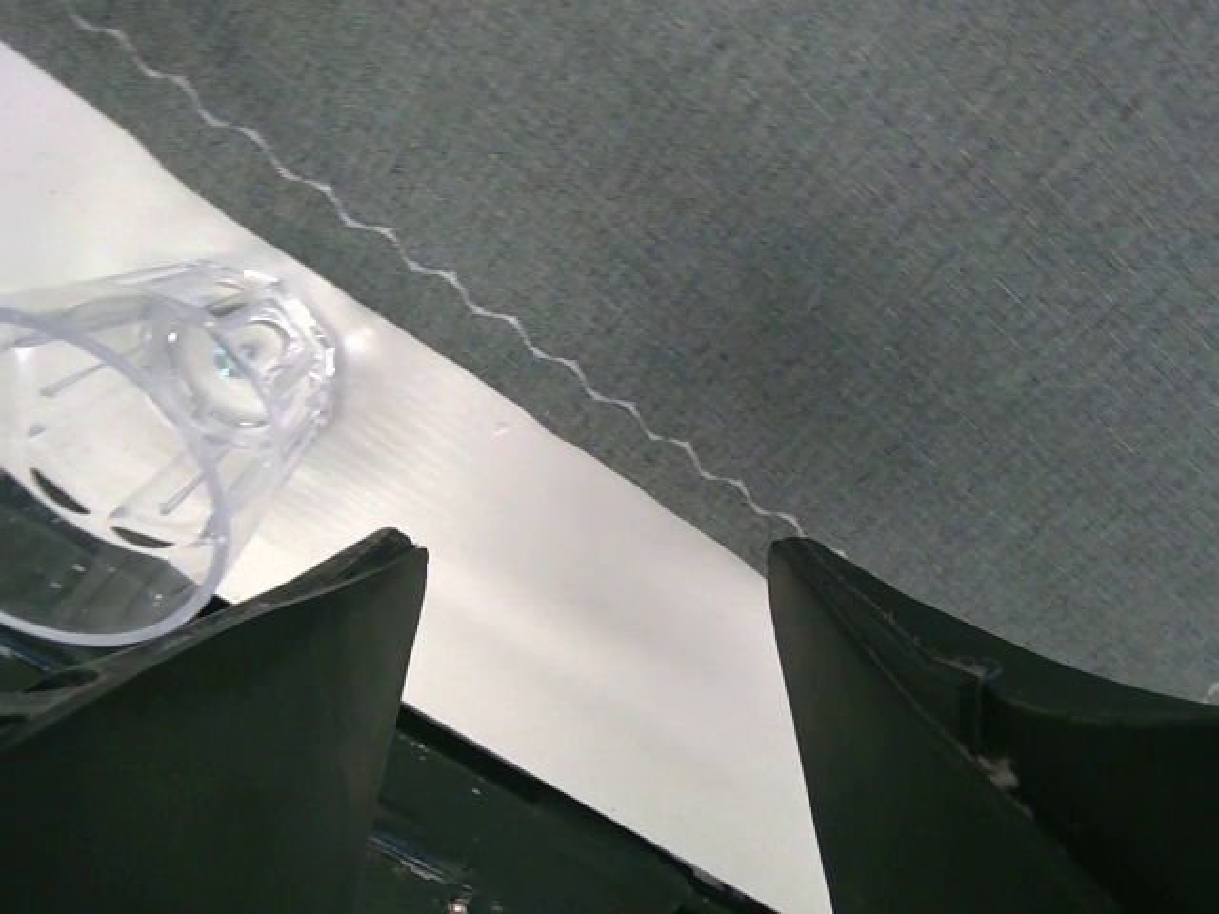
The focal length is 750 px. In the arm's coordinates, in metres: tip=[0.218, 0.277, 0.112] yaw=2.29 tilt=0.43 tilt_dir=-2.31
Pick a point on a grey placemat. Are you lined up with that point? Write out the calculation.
Grey placemat: at (858, 229)
Where the gripper would land: (612, 380)
Gap right in the image ≈ 0.069 m
Gap up in the image ≈ 0.047 m
Image right, in the arm's axes = (cos(yaw), sin(yaw)) = (cos(2.29), sin(2.29)) = (-0.659, 0.752)
Image up, in the arm's axes = (-sin(yaw), cos(yaw)) = (-0.752, -0.659)
Move = gap right × image right + gap up × image up = 0.069 × (-0.659, 0.752) + 0.047 × (-0.752, -0.659) = (-0.081, 0.021) m
Goal = tip + move = (0.218, 0.277) + (-0.081, 0.021) = (0.137, 0.298) m
Distance to move = √((-0.081)² + 0.021²) = 0.084 m
Lined up (within 0.02 m)? 0.084 ≥ 0.02, so no
